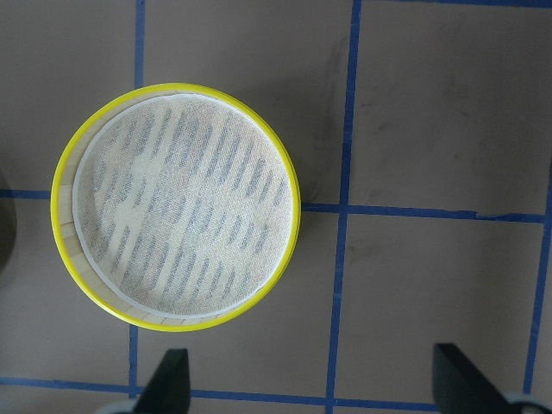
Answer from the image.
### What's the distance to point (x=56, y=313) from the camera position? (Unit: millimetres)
approximately 490 mm

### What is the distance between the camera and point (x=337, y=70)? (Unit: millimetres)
approximately 449 mm

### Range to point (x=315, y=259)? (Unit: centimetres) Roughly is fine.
approximately 47 cm

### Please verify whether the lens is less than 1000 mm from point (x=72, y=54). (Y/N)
Y

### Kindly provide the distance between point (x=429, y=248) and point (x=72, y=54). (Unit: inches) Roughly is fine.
approximately 19 in

